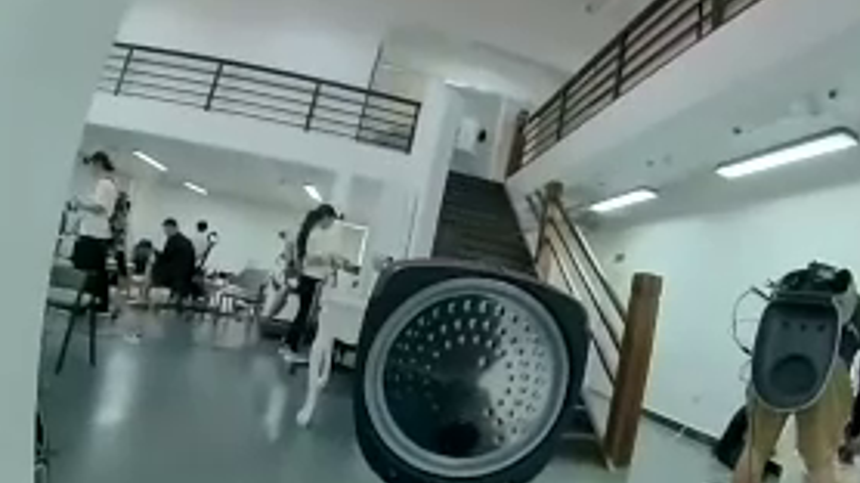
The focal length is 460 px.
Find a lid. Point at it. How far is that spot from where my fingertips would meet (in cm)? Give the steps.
Where the fingertips would meet: at (524, 480), depth ≈ 11.0 cm
Lid: at (465, 379), depth ≈ 51.4 cm
Ahead = object depth - fingertip depth = 51.4 - 11.0 = 40.4 cm
Right of the fingertips ≈ -3.8 cm
Down from the fingertips ≈ 7.4 cm
Distance = √(ahead² + right² + down²) = √(40.4² + (-3.8)² + 7.4²) = 41.2 cm
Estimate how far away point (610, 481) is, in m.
2.626
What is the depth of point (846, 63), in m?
1.997
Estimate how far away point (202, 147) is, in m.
5.246
